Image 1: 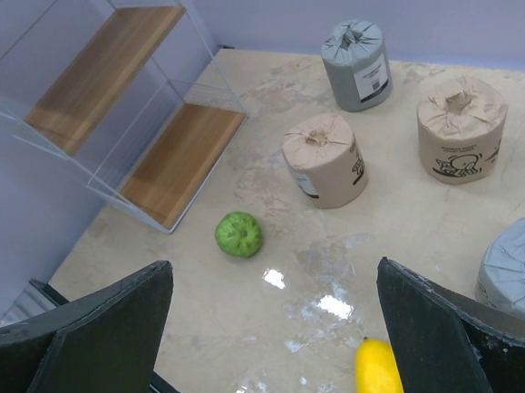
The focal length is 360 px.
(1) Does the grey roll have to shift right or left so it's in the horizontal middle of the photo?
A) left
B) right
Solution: A)
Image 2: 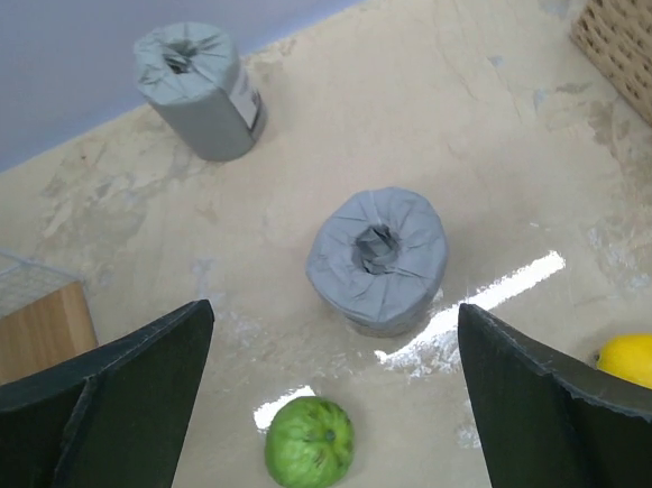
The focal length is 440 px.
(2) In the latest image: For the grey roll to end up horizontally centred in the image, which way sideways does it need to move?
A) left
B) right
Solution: B)
